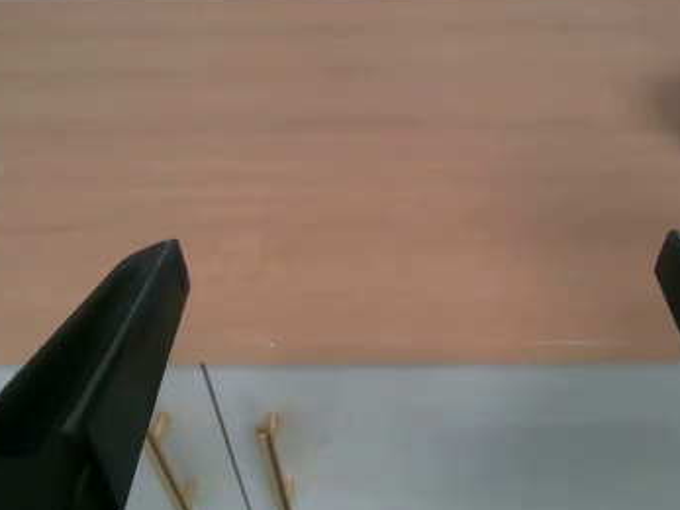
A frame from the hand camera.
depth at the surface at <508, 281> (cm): 41.6
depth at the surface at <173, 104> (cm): 61.5
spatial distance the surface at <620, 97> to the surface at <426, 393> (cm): 38.0
